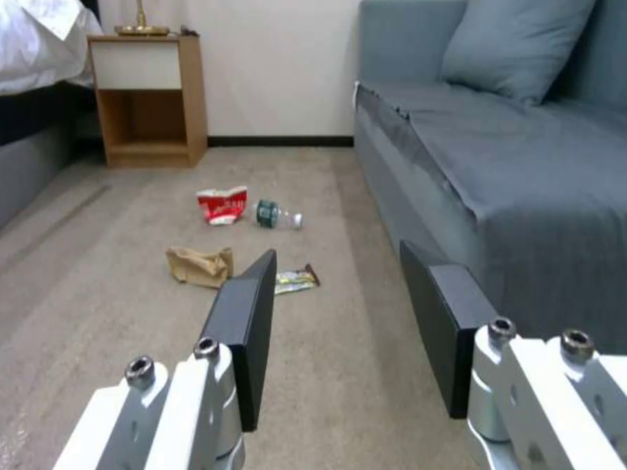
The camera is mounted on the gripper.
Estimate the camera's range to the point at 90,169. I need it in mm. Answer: Roughly 1595 mm
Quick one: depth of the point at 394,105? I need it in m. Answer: Roughly 0.970 m
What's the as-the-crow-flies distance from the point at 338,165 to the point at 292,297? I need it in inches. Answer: Roughly 35.8 in
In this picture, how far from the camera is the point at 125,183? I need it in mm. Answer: Roughly 1460 mm
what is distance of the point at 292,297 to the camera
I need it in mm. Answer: Roughly 843 mm
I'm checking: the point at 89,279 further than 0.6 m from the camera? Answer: Yes
